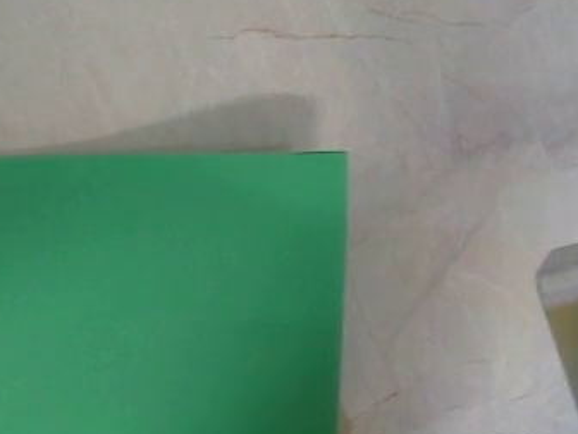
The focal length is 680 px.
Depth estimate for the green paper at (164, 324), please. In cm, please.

~14.6 cm.

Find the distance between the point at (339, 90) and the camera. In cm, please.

~18.1 cm.

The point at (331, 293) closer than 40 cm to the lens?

Yes.

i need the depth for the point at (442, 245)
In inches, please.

~9.0 in.

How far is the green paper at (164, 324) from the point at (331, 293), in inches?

~1.8 in.

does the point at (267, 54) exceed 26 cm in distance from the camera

No.

